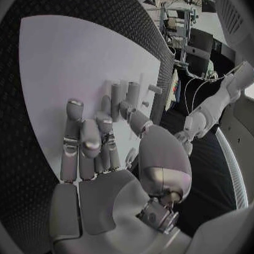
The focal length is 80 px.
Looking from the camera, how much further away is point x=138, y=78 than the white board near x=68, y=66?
About 0.123 m.
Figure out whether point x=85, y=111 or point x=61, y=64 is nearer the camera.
Should be point x=61, y=64.
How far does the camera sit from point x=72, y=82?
Approximately 0.081 m.
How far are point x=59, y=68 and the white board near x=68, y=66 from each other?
Roughly 0.010 m in a straight line.
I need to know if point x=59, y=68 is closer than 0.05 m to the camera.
nope
